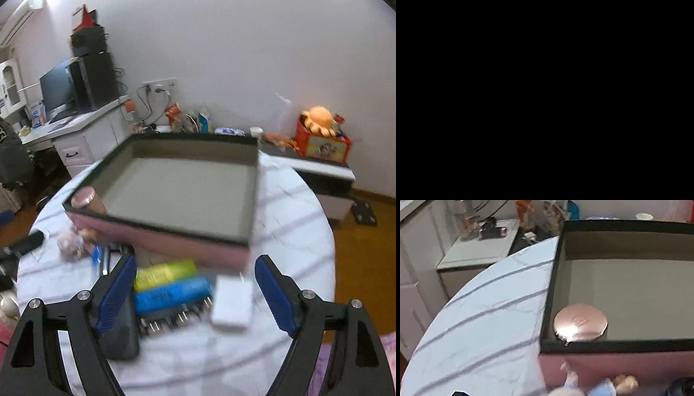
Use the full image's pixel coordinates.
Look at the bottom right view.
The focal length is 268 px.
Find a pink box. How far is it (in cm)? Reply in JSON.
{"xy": [676, 363], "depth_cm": 21.1}
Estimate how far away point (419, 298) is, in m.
0.832
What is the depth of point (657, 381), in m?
0.227
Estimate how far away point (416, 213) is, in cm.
77.1
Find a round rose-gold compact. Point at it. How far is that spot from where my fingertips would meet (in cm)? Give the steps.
Where the fingertips would meet: pixel (582, 386), depth ≈ 13.1 cm
Round rose-gold compact: pixel (581, 324), depth ≈ 21.8 cm
Forward = object depth − fingertip depth = 21.8 − 13.1 = 8.7 cm
Right of the fingertips ≈ -0.1 cm
Down from the fingertips ≈ -2.8 cm
Straight-line distance = √(forward² + right² + down²) = √(8.7² + (-0.1)² + (-2.8)²) = 9.1 cm
